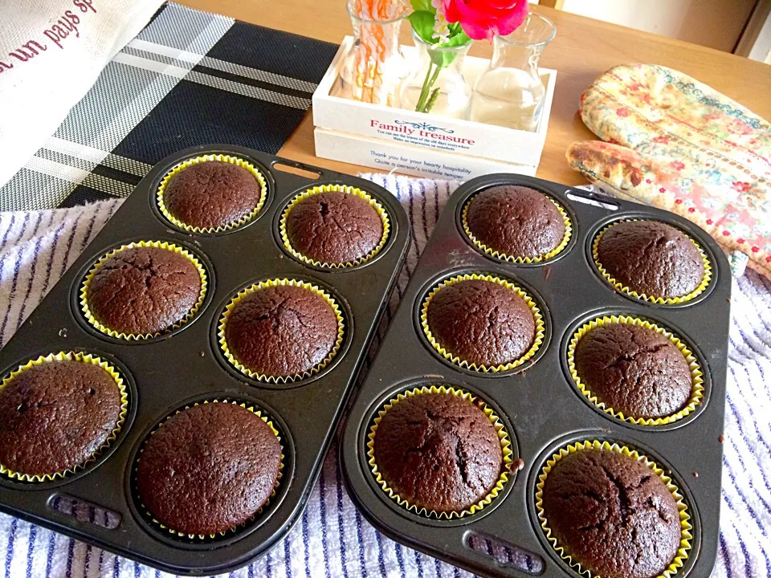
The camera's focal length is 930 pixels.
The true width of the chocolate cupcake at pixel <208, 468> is 2.5 inches.
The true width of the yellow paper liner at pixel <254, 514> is 2.8 inches.
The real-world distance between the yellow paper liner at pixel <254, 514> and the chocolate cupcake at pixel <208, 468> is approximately 1.3 inches.
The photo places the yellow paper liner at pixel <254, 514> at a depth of 18.2 inches.
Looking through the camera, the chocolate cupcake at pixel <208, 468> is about 18.3 inches away.
